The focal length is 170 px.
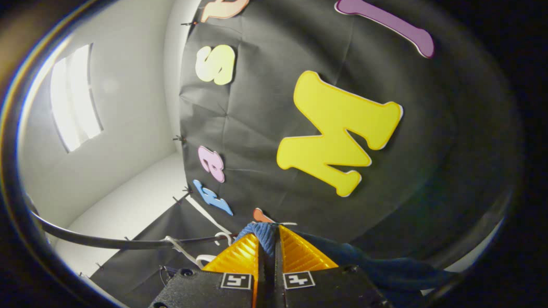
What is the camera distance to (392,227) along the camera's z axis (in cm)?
41.0

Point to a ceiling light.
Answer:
[74,95]

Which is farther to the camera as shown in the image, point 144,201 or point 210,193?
point 144,201

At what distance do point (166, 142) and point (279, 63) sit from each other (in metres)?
2.213

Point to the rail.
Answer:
[115,241]

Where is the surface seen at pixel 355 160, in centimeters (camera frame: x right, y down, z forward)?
(21.9, 1.8, 41.8)

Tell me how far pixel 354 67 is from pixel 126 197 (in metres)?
2.390

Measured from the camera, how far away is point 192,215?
1.168 metres

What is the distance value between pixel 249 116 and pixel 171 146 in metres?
2.097

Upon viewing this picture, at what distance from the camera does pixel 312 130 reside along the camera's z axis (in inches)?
18.04

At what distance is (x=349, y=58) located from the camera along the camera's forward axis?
0.323m

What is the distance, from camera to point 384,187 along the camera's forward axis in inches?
15.53

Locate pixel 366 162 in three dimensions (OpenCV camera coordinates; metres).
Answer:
(0.248, 0.024, 0.402)

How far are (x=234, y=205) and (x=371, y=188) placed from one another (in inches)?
27.01

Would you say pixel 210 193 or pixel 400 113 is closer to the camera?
pixel 400 113

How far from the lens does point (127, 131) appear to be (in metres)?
1.393

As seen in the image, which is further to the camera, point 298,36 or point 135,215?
point 135,215

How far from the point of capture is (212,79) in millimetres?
621

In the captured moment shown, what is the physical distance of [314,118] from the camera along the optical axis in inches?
17.26
